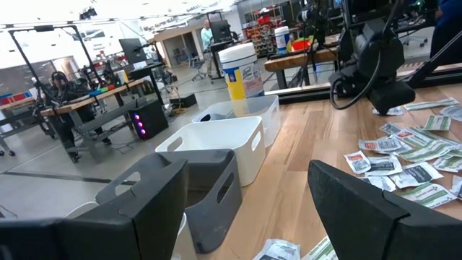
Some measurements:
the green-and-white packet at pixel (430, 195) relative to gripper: right: 24.0 cm / down: 11.9 cm / forward: 15.1 cm
